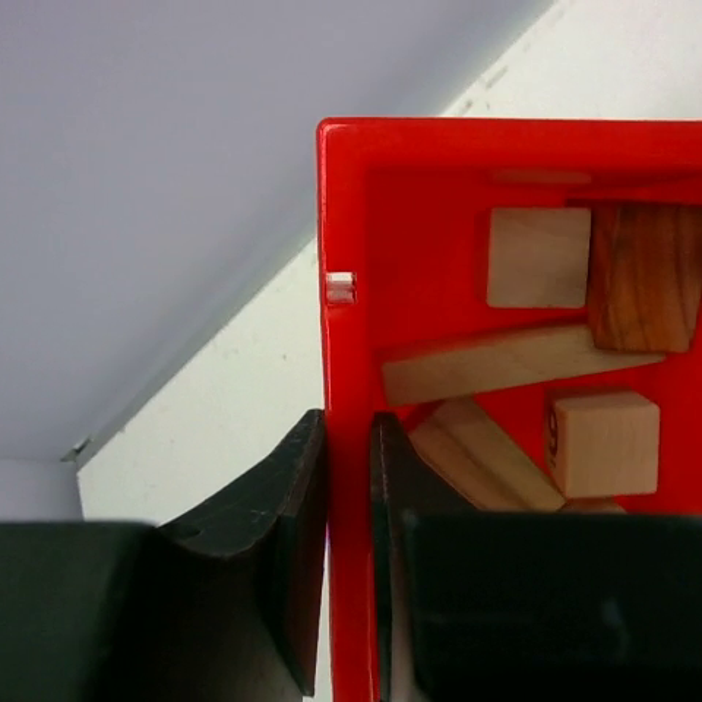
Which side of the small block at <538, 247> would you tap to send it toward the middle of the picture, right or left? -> Right
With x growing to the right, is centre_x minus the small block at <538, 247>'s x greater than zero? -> No
